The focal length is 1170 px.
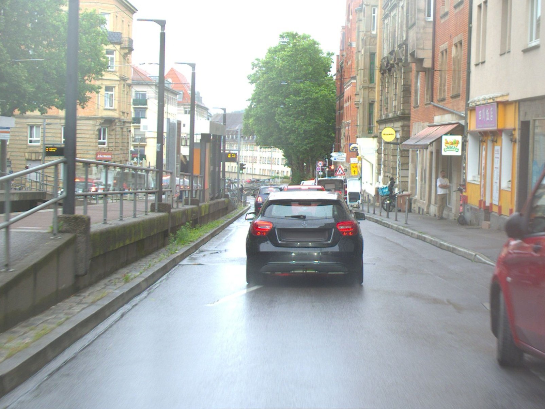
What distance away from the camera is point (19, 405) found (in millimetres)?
7853

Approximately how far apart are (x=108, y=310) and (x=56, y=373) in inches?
135

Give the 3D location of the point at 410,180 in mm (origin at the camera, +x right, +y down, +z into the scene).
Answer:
(6872, -1171, 58027)

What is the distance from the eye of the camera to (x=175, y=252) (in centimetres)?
2308

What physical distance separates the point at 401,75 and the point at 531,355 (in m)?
61.7

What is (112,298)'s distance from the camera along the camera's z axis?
13.5 metres

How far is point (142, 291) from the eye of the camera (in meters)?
15.3

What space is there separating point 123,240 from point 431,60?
3810cm

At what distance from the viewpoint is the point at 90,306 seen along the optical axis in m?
12.7

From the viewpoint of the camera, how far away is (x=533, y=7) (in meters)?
29.9

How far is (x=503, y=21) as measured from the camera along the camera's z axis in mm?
35563

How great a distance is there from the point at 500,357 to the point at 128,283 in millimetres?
6864

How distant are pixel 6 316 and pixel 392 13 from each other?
71.3 meters

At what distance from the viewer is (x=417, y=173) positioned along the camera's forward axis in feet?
203

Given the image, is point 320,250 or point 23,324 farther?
point 320,250

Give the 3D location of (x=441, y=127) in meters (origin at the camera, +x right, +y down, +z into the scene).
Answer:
(6.84, -3.09, 47.10)

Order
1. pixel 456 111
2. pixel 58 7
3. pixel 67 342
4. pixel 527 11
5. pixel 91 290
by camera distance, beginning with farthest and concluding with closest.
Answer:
pixel 58 7, pixel 456 111, pixel 527 11, pixel 91 290, pixel 67 342

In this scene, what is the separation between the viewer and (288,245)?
1669 centimetres

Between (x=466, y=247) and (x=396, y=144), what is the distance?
4566cm

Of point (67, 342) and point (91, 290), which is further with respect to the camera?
point (91, 290)

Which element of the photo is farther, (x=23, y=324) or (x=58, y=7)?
(x=58, y=7)

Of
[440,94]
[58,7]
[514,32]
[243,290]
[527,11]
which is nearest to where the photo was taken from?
[243,290]

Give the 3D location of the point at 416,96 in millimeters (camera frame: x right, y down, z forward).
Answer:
(7628, -5687, 61691)
